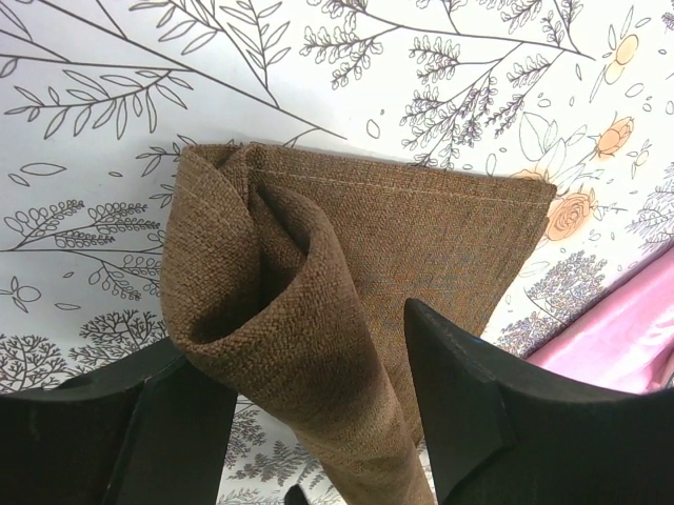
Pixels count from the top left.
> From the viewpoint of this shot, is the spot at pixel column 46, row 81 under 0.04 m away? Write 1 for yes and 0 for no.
0
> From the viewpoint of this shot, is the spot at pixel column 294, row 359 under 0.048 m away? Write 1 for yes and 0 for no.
0
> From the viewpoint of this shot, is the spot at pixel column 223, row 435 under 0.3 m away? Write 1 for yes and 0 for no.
1
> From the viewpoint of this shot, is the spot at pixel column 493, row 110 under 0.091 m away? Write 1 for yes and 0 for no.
0
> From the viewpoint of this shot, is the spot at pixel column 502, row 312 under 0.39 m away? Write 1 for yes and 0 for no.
1
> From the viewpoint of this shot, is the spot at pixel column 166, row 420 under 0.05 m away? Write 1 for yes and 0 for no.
0
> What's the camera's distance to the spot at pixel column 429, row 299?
0.186 m
